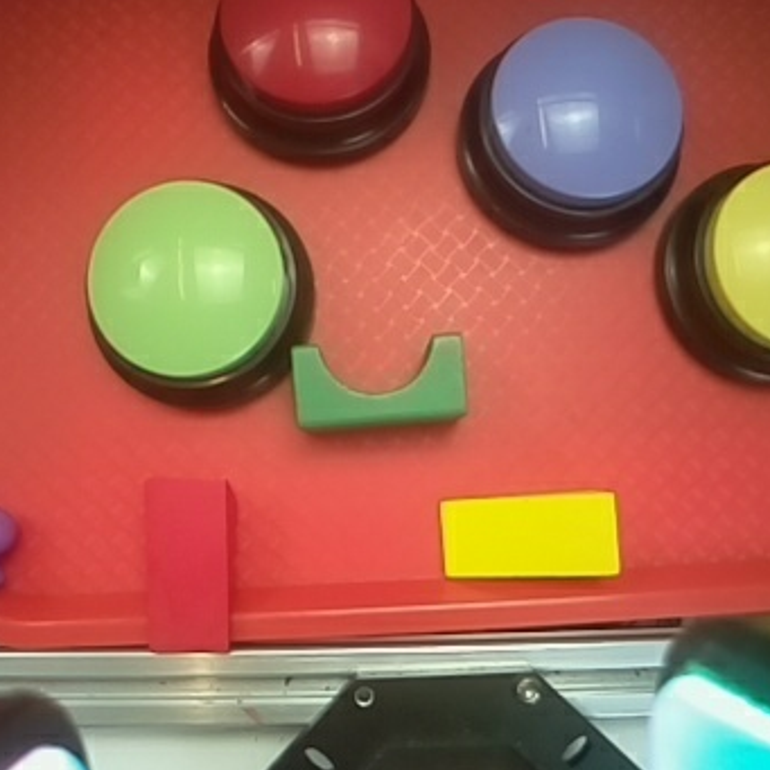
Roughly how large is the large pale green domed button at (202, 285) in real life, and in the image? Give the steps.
True size ≈ 7.4 cm
Edge pixels: (86, 285), (301, 285)
Size in the image = 301 - 86 = 215 px
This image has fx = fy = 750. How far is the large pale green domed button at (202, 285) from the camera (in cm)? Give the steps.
Distance = focal length · true size / size in the image = 750 · 7.4 / 215 = 25.8 cm
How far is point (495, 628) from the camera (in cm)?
27.5
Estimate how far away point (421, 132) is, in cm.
29.0
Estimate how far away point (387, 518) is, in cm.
28.6
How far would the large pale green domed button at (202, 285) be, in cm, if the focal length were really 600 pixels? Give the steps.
Distance = focal length · true size / size in the image = 600 · 7.4 / 215 = 20.7 cm
